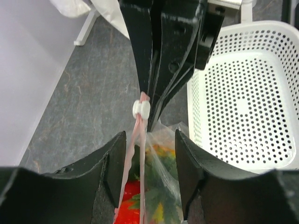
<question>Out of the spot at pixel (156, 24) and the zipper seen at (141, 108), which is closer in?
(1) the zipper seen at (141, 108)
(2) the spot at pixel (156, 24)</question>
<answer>(2) the spot at pixel (156, 24)</answer>
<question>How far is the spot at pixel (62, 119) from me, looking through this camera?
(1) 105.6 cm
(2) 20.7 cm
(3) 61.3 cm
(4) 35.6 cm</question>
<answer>(3) 61.3 cm</answer>
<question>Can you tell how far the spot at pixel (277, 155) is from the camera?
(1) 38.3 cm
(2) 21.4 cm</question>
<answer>(1) 38.3 cm</answer>
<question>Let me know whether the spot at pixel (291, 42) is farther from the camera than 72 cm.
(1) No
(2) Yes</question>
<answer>(1) No</answer>
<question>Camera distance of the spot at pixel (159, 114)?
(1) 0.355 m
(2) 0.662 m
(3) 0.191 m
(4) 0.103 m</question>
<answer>(3) 0.191 m</answer>
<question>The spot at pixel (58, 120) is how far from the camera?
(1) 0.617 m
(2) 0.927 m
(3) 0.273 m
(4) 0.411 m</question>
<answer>(1) 0.617 m</answer>
